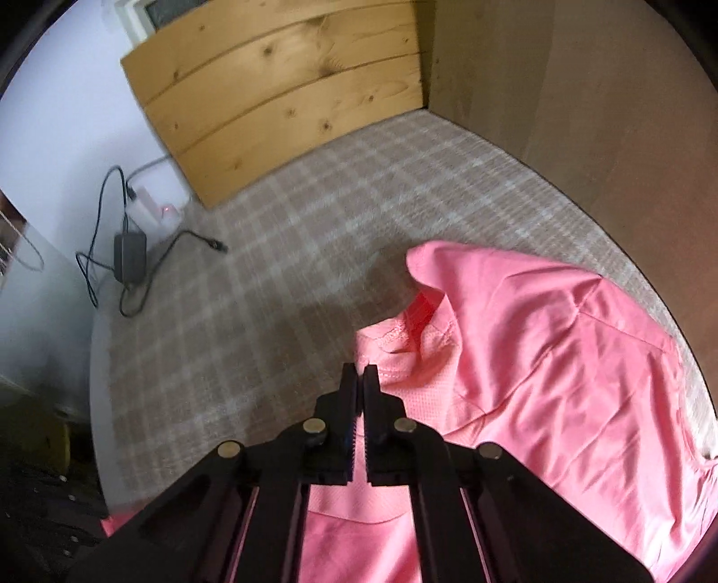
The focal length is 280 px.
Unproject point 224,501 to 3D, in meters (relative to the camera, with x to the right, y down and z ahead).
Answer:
(-0.031, 0.048, 0.046)

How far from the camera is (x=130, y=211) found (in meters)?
0.296

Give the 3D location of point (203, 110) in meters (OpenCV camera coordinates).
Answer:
(-0.191, -0.233, 0.243)

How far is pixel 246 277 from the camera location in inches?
10.89

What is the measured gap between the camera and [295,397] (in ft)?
0.680

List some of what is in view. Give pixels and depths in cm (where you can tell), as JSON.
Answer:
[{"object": "wooden headboard", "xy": [287, 90]}, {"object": "power adapter", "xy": [130, 258], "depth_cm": 28.9}]

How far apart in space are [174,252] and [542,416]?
1.504ft

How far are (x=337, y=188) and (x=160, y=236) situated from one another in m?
0.284

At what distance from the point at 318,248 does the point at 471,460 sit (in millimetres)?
244

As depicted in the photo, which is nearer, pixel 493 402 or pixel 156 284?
pixel 493 402

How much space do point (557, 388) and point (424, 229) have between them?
0.622 ft

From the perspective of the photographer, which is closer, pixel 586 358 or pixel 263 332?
pixel 586 358

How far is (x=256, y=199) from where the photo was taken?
33.8cm

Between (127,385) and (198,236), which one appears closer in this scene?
(127,385)

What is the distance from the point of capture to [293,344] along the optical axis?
0.231m

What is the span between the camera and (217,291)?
27.7 centimetres

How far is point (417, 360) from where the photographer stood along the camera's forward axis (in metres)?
0.190

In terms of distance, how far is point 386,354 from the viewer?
19.8cm
